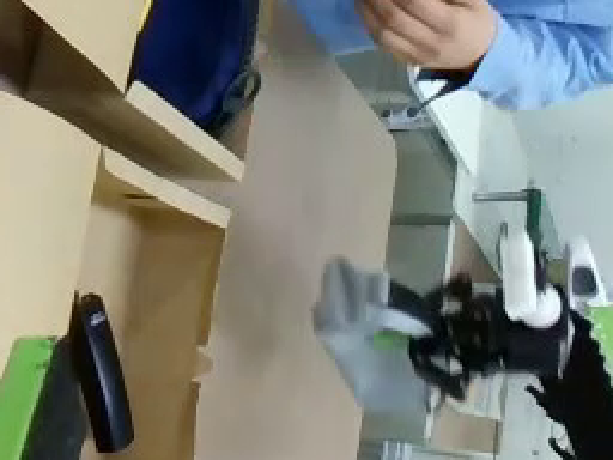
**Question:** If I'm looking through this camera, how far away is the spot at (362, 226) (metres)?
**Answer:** around 1.231m

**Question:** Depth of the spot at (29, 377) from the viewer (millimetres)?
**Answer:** around 125mm

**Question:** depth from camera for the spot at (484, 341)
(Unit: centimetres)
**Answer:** around 78.8cm

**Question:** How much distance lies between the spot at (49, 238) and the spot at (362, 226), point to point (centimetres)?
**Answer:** around 78.4cm

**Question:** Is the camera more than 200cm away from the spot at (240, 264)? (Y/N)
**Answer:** N

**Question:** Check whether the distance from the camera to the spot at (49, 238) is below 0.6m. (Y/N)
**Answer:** Y

